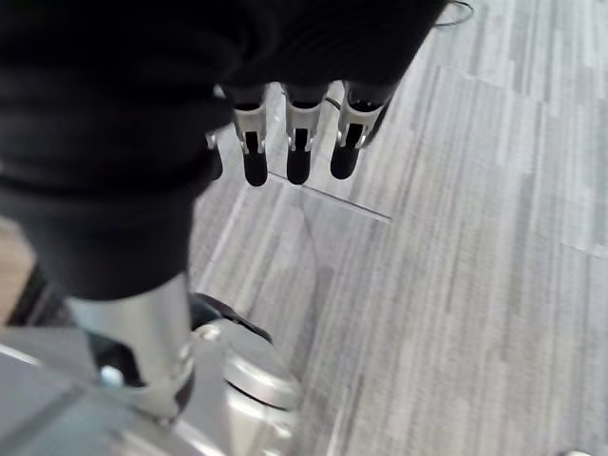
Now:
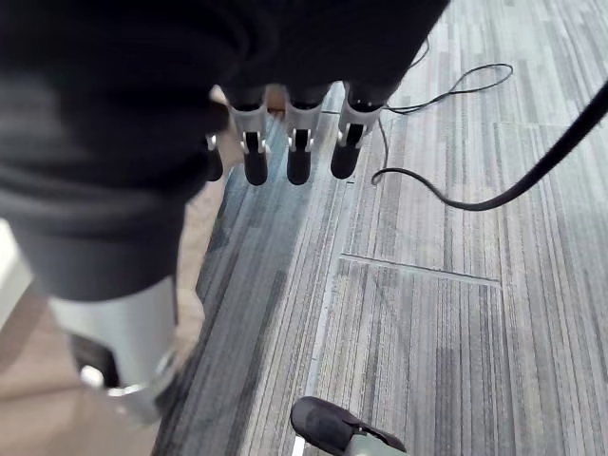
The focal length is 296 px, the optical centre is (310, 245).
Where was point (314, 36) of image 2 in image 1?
on the gripper
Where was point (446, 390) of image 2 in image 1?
on the gripper
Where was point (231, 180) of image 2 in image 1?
hidden
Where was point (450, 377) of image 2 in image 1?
on the gripper
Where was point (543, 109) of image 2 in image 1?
on the gripper
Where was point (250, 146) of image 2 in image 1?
on the gripper
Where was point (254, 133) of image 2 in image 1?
on the gripper
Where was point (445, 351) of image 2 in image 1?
on the gripper
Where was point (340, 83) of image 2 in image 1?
on the gripper
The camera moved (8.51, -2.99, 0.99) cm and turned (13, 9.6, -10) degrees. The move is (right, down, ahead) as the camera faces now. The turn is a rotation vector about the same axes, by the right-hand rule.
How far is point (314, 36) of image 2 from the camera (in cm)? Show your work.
Same point in image 1: it moves with the camera, so can't triangulate
Depth ≈ 6.2 cm
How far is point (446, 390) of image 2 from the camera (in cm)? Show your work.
Same point in image 1: it moves with the camera, so can't triangulate
Depth ≈ 8.6 cm
